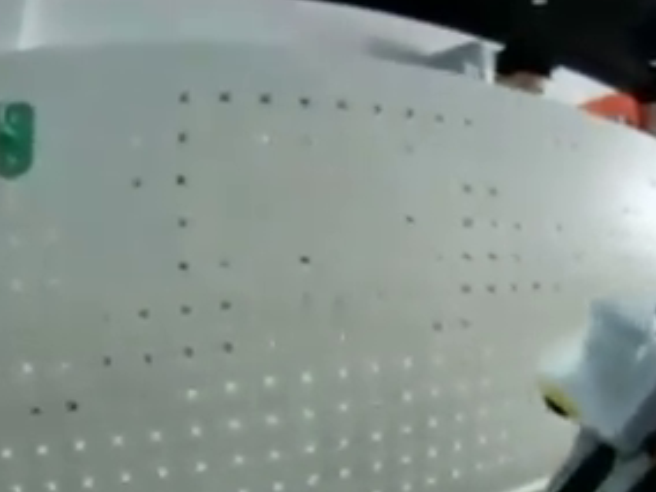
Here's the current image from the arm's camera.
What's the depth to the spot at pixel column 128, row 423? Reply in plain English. The estimated depth of the spot at pixel column 128, row 423 from the camera is 10.7in.
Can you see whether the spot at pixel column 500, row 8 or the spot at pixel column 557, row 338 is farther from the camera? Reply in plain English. Of the spot at pixel column 500, row 8 and the spot at pixel column 557, row 338, the one sitting further away is the spot at pixel column 500, row 8.
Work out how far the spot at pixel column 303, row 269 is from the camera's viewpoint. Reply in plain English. The spot at pixel column 303, row 269 has a depth from the camera of 12.3in.
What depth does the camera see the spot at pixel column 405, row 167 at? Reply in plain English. In this image, the depth of the spot at pixel column 405, row 167 is roughly 13.4in.
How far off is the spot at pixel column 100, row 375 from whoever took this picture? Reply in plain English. The depth of the spot at pixel column 100, row 375 is 10.5in.
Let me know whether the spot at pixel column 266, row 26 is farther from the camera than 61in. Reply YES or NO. YES
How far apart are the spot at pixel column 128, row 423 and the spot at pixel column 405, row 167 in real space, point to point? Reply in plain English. The Euclidean distance from the spot at pixel column 128, row 423 to the spot at pixel column 405, row 167 measures 9.8in.
